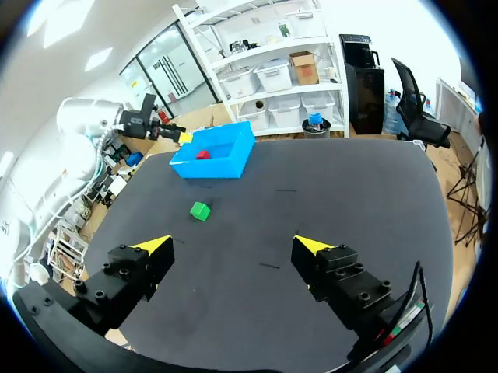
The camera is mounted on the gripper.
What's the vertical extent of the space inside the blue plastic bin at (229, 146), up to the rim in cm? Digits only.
6.9

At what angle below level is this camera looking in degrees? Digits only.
45

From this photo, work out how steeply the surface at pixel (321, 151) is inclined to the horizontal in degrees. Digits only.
0

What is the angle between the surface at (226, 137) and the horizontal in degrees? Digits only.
85

